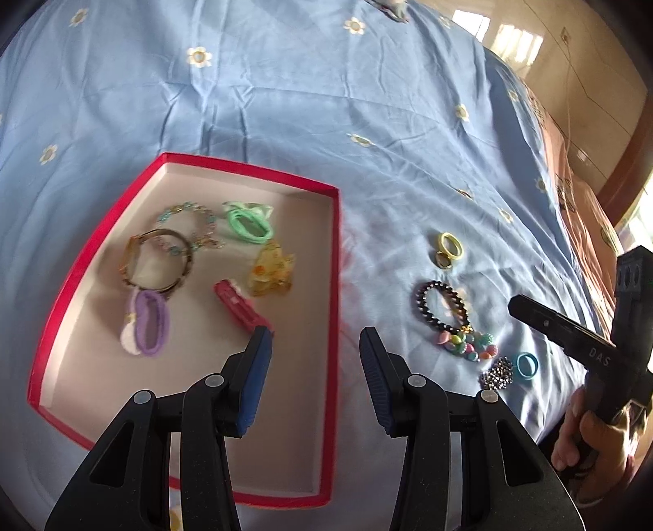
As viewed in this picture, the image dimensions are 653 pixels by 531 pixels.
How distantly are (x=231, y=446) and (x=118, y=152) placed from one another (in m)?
0.413

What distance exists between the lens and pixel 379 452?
140 millimetres

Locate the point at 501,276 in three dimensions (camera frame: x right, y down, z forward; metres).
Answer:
(0.252, 0.015, 0.301)

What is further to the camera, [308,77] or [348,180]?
[308,77]

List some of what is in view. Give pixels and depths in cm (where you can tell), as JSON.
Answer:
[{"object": "pink clip", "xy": [239, 307], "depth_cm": 17.5}, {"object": "green hair tie", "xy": [247, 222]}, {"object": "blue ring", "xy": [526, 365]}, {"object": "watch", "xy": [156, 261], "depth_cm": 18.0}, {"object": "red box", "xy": [333, 254], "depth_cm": 22.1}, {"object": "wooden floor", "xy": [573, 60]}]

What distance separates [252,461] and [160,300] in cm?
12.9

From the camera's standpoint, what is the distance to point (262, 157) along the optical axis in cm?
30.5

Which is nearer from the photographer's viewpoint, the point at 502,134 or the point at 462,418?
the point at 462,418

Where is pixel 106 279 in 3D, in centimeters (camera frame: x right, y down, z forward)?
(-18.4, 1.1, 15.2)

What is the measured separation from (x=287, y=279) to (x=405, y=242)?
14.6cm

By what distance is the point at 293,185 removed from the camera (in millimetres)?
269

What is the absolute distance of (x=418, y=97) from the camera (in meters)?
0.451

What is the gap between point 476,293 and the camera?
0.870 ft

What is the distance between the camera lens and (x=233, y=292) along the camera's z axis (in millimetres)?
181

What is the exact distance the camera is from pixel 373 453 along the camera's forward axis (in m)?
0.140

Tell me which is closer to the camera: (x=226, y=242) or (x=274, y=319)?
(x=274, y=319)

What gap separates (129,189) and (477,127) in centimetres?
73.7

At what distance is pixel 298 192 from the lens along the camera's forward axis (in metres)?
0.273
